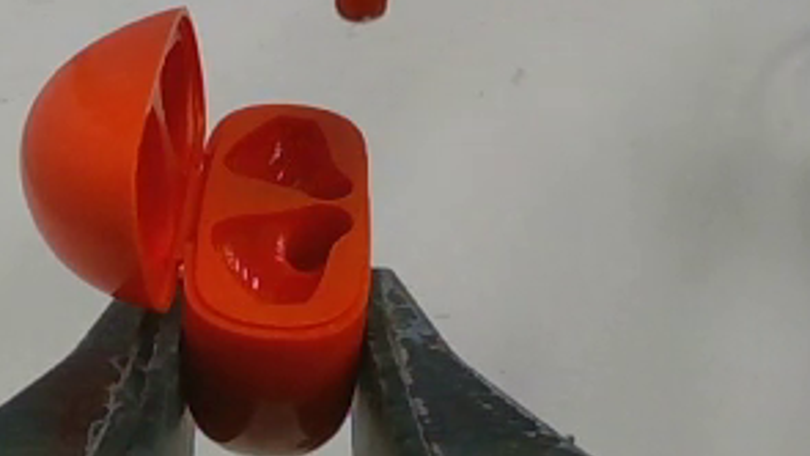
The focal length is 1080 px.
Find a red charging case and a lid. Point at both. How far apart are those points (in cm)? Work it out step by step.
Red charging case: pixel (253, 215), depth: about 12.4 cm
Lid: pixel (119, 119), depth: about 11.3 cm
Offset in the image plane: about 1.7 cm
Depth offset = 12.4 - 11.3 = 1.1 cm
Distance = sqrt(offset in the image plane^2 + depth offset^2) = sqrt(1.7^2 + 1.1^2) = 2.0 cm
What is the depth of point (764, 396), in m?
0.374
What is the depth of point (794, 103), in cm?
51.3
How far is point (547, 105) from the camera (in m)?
0.519
